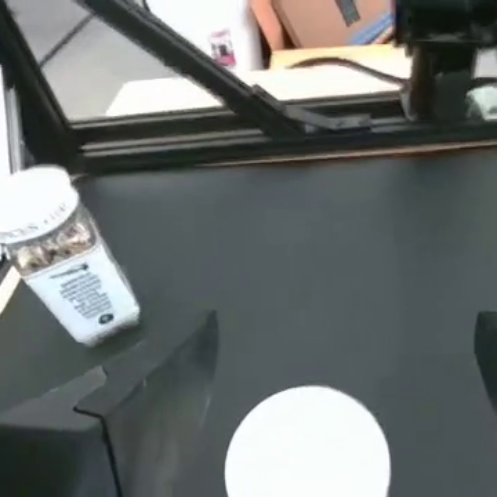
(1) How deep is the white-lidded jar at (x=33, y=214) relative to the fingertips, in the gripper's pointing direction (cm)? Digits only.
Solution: 11.8
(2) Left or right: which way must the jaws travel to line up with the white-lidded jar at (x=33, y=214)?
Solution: left
